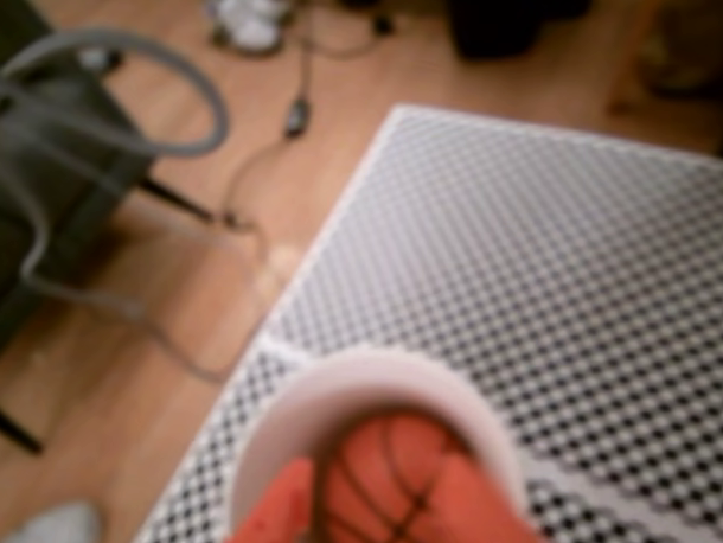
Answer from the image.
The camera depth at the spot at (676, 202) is 25 centimeters.
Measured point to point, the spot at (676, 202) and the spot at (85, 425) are 104 centimeters apart.
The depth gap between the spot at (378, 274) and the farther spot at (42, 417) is 62 centimeters.
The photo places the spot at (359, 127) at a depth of 101 centimeters.
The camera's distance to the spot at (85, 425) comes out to 86 centimeters.
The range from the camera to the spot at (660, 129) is 83 centimeters.
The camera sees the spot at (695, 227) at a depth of 24 centimeters.
